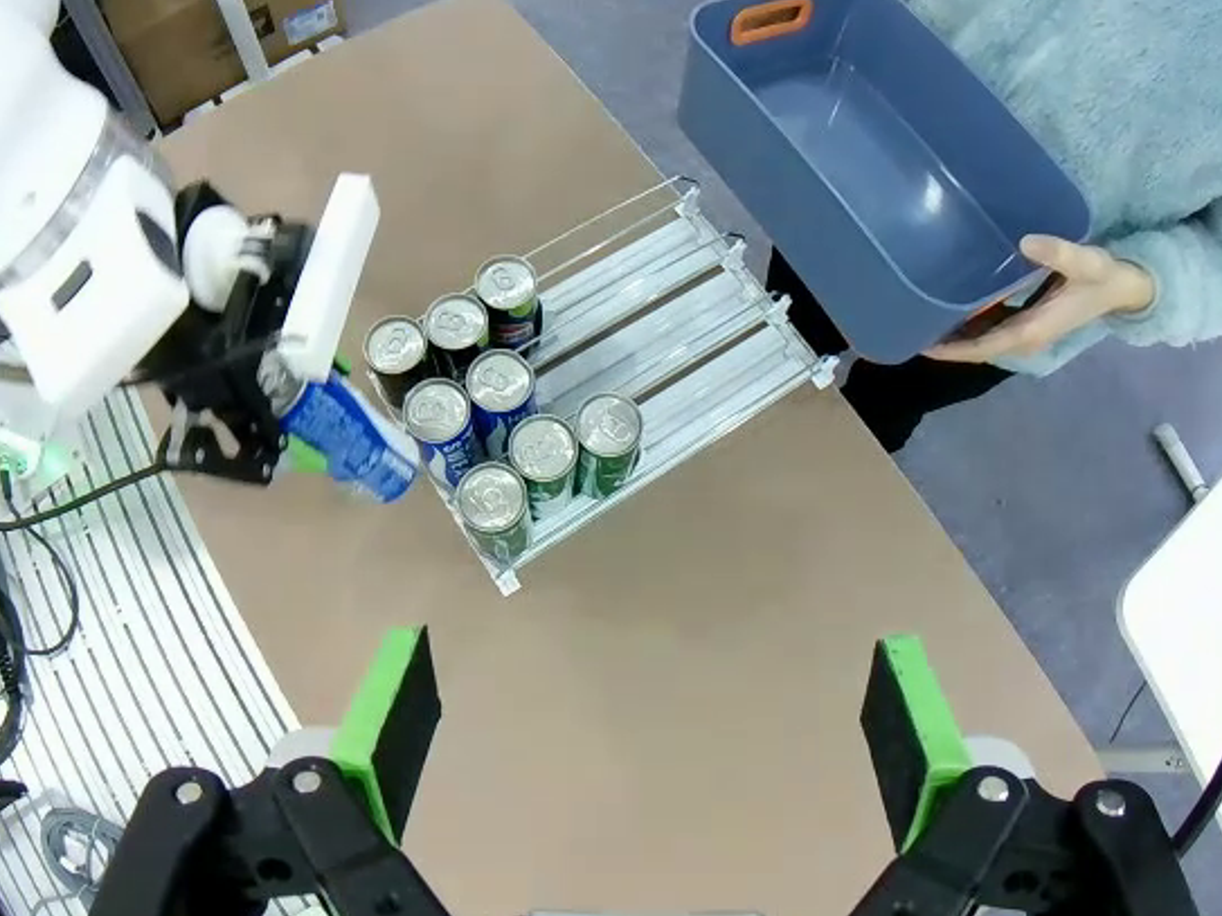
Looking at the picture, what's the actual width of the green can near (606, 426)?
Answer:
4.5 cm
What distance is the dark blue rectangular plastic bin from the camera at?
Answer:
61.6 cm
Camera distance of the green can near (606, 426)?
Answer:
60.3 cm
